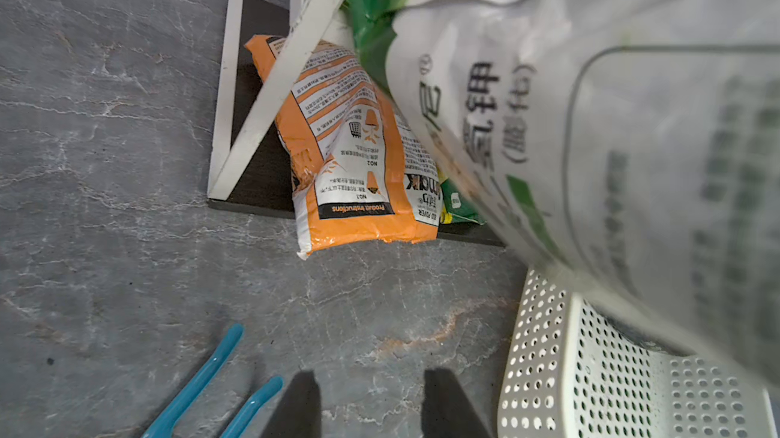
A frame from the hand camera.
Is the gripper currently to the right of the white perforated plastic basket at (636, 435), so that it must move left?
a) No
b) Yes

a) No

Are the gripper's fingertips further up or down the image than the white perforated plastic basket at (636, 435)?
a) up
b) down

a) up

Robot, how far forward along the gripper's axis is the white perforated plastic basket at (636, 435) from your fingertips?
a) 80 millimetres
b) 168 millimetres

b) 168 millimetres

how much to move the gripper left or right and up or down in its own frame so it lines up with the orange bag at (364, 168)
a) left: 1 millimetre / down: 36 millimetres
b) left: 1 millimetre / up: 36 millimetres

a) left: 1 millimetre / down: 36 millimetres

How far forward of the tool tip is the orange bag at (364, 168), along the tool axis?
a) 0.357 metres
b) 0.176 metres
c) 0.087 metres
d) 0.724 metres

b) 0.176 metres

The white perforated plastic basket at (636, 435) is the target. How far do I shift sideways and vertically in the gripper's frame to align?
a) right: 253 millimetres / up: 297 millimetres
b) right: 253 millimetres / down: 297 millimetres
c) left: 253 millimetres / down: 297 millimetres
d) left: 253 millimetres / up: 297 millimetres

b) right: 253 millimetres / down: 297 millimetres

